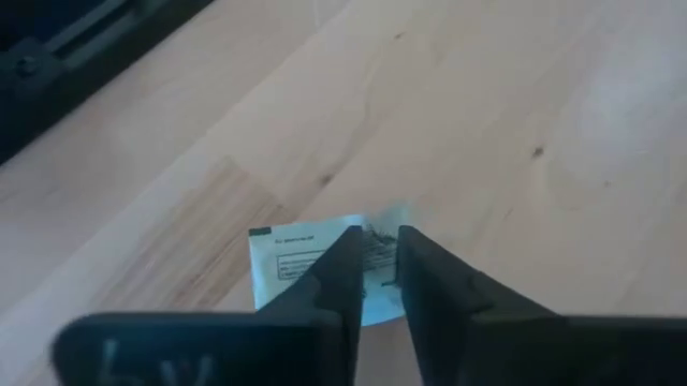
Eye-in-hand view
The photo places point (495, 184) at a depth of 0.114 meters.
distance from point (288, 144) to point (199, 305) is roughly 0.057 meters
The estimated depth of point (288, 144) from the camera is 0.119 meters.
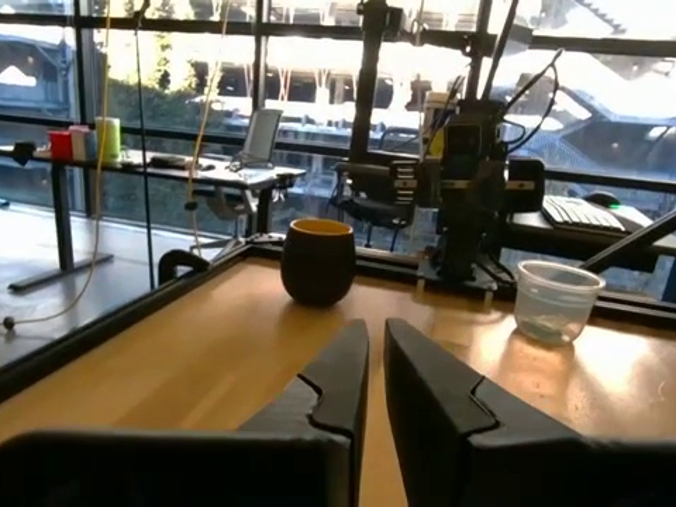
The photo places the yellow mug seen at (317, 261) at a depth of 0.596 meters.
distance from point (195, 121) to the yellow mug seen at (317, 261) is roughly 3.255 meters
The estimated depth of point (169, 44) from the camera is 3.374 meters.
